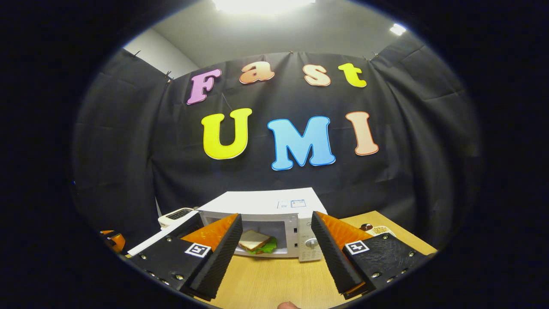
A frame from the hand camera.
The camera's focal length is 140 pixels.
Question: As seen in the photo, which lies farther from the camera: the surface at x=230, y=170 or the surface at x=312, y=237?
Answer: The surface at x=230, y=170.

Question: Say whether the surface at x=309, y=189 is located less than 100 centimeters from the camera that shot this. Answer yes or no.
Answer: Yes.

Question: Tell me the distance between the camera and the surface at x=189, y=244.
Answer: 6.4 centimeters.

Question: Let me know the depth of the surface at x=200, y=77.
Answer: 77.8 centimeters.

Question: Measure the straight-line distance from the surface at x=230, y=170 to the surface at x=200, y=77.
Answer: 85.9 centimeters.

Question: The surface at x=182, y=180: less than 130 centimeters from camera? Answer yes or no.
Answer: Yes.

Question: Give me the depth of the surface at x=329, y=196.
Answer: 66.1 centimeters.

